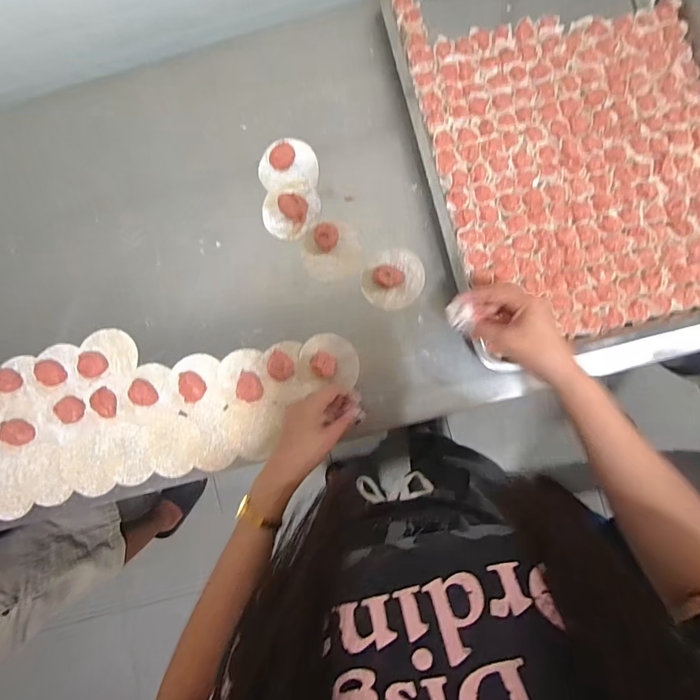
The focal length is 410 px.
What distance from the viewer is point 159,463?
560mm

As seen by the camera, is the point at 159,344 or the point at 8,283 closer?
the point at 159,344

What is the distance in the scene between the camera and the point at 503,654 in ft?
0.639

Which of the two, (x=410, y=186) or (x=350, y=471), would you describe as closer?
(x=410, y=186)

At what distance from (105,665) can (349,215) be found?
230.0 cm

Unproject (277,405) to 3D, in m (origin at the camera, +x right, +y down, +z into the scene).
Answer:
(-0.099, 0.076, 0.560)

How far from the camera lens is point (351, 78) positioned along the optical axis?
1.929 ft

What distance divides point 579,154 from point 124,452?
724 mm

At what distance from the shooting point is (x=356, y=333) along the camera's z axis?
558 millimetres

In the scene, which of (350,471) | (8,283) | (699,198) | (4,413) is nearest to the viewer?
(699,198)

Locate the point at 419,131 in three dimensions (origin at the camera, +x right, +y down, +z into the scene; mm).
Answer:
(90, -283, 528)

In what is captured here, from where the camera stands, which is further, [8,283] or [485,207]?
[8,283]

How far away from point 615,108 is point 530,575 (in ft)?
1.917

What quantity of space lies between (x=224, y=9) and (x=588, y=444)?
2.567ft

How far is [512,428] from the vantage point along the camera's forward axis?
1.379 metres

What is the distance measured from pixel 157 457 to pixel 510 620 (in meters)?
0.497

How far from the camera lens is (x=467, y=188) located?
0.532 meters

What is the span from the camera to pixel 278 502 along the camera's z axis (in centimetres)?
42.6

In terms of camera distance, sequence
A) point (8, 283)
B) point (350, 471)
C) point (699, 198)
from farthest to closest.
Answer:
1. point (350, 471)
2. point (8, 283)
3. point (699, 198)

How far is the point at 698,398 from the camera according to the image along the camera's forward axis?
1276 millimetres

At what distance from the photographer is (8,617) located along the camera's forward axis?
716mm

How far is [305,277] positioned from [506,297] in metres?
0.270

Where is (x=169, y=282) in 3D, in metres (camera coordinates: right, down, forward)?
(-0.254, -0.095, 0.574)
